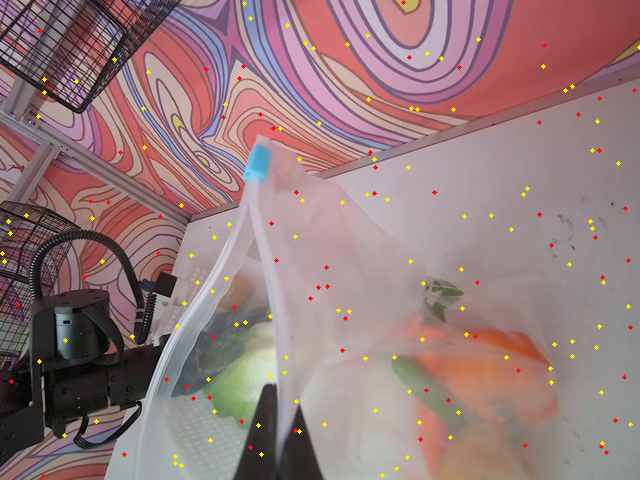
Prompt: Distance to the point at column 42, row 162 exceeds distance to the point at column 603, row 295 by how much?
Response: Approx. 258 mm

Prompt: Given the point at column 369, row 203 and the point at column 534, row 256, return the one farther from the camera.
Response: The point at column 369, row 203

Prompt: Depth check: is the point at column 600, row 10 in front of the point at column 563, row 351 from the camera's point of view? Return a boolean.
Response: False

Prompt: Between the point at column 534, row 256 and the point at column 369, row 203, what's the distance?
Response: Approx. 229 mm

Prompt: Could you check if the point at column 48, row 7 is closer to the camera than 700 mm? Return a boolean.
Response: True

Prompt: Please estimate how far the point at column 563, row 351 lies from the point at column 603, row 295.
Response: Approx. 61 mm

